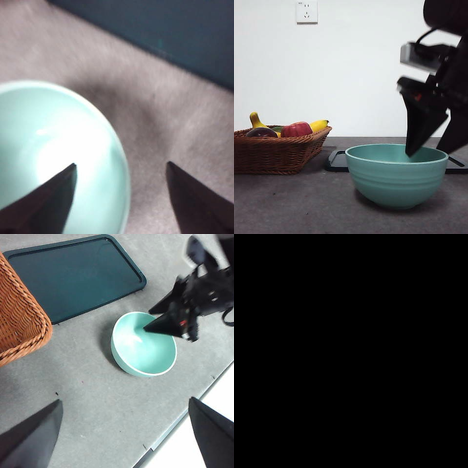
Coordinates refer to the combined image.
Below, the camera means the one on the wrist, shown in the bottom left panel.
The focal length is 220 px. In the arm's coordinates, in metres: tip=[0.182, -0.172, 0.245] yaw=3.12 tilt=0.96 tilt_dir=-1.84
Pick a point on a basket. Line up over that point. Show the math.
Basket: pixel (6, 327)
Where the gripper would land: (71, 456)
Error right in the picture ≈ -0.123 m
Error up in the picture ≈ 0.170 m
Picture right, in the arm's axes = (cos(yaw), sin(yaw)) = (cos(3.12), sin(3.12)) = (-1.000, 0.022)
Picture up, in the arm's axes = (-sin(yaw), cos(yaw)) = (-0.022, -1.000)
Move = error right × picture right + error up × picture up = -0.123 × (-1.000, 0.022) + 0.170 × (-0.022, -1.000) = (0.119, -0.173) m
Goal = tip + move = (0.182, -0.172) + (0.119, -0.173) = (0.301, -0.345) m
Length of the move = √(0.119² + (-0.173)²) = 0.210 m
Lined up to begin with (within 0.02 m)? 0.210 ≥ 0.02, so no
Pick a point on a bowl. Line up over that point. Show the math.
Bowl: pixel (135, 351)
Where the gripper would land: (71, 456)
Error right in the picture ≈ 0.095 m
Error up in the picture ≈ 0.184 m
Picture right, in the arm's axes = (cos(yaw), sin(yaw)) = (cos(3.12), sin(3.12)) = (-1.000, 0.022)
Picture up, in the arm's axes = (-sin(yaw), cos(yaw)) = (-0.022, -1.000)
Move = error right × picture right + error up × picture up = 0.095 × (-1.000, 0.022) + 0.184 × (-0.022, -1.000) = (-0.099, -0.182) m
Goal = tip + move = (0.182, -0.172) + (-0.099, -0.182) = (0.083, -0.354) m
Length of the move = √((-0.099)² + (-0.182)²) = 0.207 m
Lined up to begin with (within 0.02 m)? 0.207 ≥ 0.02, so no
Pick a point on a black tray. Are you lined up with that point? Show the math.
Black tray: pixel (74, 275)
Where the gripper would land: (71, 456)
Error right in the picture ≈ -0.039 m
Error up in the picture ≈ 0.323 m
Picture right, in the arm's axes = (cos(yaw), sin(yaw)) = (cos(3.12), sin(3.12)) = (-1.000, 0.022)
Picture up, in the arm's axes = (-sin(yaw), cos(yaw)) = (-0.022, -1.000)
Move = error right × picture right + error up × picture up = -0.039 × (-1.000, 0.022) + 0.323 × (-0.022, -1.000) = (0.032, -0.324) m
Goal = tip + move = (0.182, -0.172) + (0.032, -0.324) = (0.214, -0.496) m
Length of the move = √(0.032² + (-0.324)²) = 0.326 m
Lined up (within 0.02 m)? 0.326 ≥ 0.02, so no
